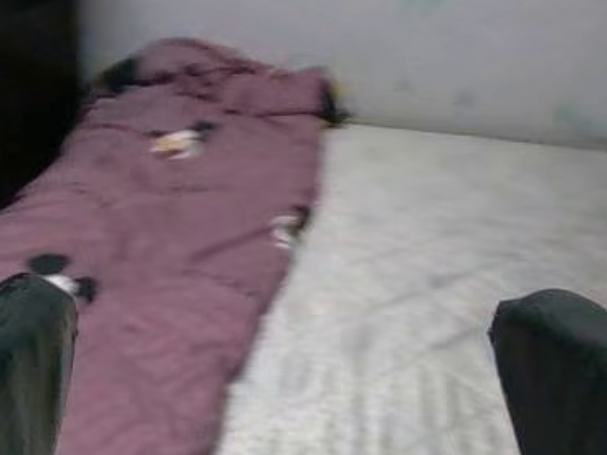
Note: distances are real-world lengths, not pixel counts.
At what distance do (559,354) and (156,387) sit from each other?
56.6cm

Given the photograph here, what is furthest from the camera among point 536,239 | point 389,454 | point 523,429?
point 536,239

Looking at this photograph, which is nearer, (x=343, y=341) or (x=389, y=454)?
(x=389, y=454)

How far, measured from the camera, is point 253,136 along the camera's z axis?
1.173 m

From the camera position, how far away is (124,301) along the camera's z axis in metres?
0.731

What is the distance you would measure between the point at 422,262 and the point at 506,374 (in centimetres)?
82.0

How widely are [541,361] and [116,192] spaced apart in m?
0.933

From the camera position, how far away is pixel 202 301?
0.737 m

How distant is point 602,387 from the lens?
0.077m

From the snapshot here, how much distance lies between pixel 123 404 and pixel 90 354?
0.089 m

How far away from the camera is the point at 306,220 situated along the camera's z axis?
98.4cm

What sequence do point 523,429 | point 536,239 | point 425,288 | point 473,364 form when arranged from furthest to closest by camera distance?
point 536,239
point 425,288
point 473,364
point 523,429

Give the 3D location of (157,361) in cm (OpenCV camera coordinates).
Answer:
(-14.4, 13.2, 64.4)

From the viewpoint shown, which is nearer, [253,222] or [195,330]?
[195,330]

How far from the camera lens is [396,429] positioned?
2.080ft

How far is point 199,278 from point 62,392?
699 millimetres

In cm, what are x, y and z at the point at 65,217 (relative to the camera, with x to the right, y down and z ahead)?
(-33.0, -1.4, 90.7)

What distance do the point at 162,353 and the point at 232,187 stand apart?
1.275ft

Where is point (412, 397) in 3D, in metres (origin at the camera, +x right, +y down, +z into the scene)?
(0.107, 0.171, 0.674)

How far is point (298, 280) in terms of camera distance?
85.3 centimetres

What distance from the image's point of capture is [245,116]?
1.248 m

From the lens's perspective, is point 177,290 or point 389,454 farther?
point 177,290

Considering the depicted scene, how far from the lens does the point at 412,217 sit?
40.61 inches
